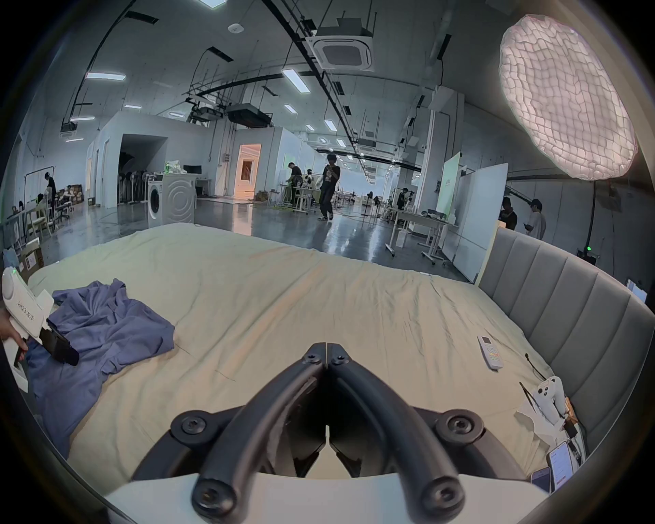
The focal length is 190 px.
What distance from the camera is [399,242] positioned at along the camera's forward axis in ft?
11.748

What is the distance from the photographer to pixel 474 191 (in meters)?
2.548

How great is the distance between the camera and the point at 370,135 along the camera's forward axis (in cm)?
652.3

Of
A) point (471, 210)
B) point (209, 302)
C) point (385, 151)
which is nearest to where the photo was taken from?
point (209, 302)

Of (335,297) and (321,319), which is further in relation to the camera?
(335,297)

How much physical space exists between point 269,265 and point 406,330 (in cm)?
52.3

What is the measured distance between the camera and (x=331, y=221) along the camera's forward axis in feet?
16.246

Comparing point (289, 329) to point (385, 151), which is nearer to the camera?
point (289, 329)

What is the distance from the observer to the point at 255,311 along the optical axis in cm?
44.2

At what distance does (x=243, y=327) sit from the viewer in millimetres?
382

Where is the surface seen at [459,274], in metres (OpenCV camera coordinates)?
(2.131, 0.198, 2.665)

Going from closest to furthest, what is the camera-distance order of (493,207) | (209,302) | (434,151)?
(209,302)
(493,207)
(434,151)

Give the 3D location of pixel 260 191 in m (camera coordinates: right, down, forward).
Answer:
(-2.479, -2.614, 6.569)

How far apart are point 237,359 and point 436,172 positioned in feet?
20.552

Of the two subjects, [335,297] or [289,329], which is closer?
[289,329]

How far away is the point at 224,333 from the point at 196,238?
28.50 inches

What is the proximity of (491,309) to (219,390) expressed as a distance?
0.954 meters

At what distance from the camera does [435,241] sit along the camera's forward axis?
3307mm

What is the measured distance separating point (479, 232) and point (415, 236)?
3.031m

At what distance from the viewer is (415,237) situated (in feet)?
16.528

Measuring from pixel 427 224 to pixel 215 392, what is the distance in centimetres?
337.1

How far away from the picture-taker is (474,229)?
2438 mm

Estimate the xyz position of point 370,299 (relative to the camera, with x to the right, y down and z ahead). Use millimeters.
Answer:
(139, 118, 606)
